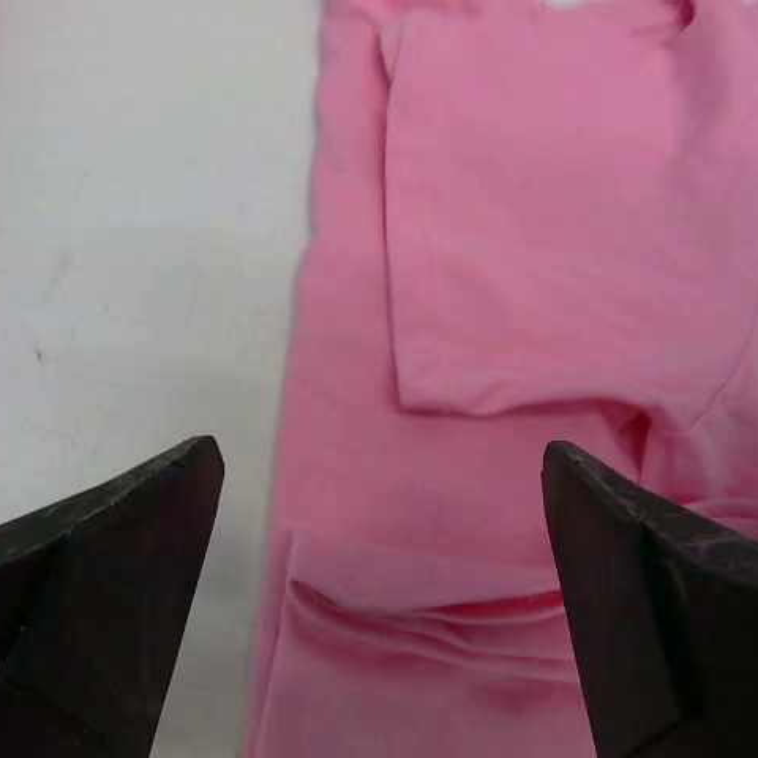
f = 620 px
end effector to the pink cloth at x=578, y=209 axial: 145 mm
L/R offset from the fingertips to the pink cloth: 81 mm right
